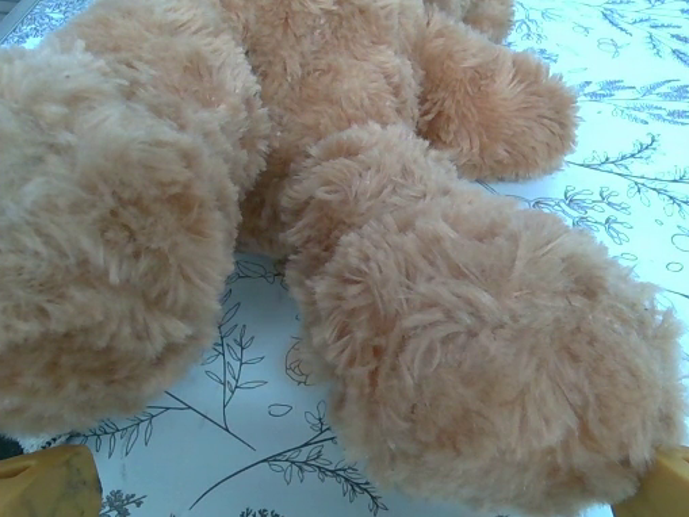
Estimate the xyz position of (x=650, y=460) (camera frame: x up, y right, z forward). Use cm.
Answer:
(-3.2, 4.8, 8.2)

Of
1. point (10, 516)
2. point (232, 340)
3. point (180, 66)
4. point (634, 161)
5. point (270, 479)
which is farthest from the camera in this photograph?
point (634, 161)

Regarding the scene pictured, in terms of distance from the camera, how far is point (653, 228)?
20.4cm

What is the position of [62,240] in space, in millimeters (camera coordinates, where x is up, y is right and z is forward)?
(3, -41, 77)

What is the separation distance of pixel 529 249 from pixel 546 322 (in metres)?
0.014

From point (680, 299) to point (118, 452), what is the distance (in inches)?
7.45

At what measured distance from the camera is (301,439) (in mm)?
153

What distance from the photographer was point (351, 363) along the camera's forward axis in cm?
9.3

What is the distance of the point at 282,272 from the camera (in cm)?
19.1

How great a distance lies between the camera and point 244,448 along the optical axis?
0.152 m

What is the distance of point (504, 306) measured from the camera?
0.087m

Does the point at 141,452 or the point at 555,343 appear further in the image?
the point at 141,452

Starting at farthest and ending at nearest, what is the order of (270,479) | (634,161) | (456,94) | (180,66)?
1. (634,161)
2. (456,94)
3. (270,479)
4. (180,66)

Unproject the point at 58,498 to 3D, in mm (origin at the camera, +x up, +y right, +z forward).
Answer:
(-38, -45, 82)

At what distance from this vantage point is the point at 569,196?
21.4 cm

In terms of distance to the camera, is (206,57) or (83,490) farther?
(206,57)

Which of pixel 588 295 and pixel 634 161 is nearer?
pixel 588 295

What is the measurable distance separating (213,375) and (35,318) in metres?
0.095

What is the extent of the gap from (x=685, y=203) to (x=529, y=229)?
15.6cm

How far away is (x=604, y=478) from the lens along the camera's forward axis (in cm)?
8.4

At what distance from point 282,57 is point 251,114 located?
31mm

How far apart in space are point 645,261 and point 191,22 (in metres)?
0.171

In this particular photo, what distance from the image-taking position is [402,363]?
0.088 m
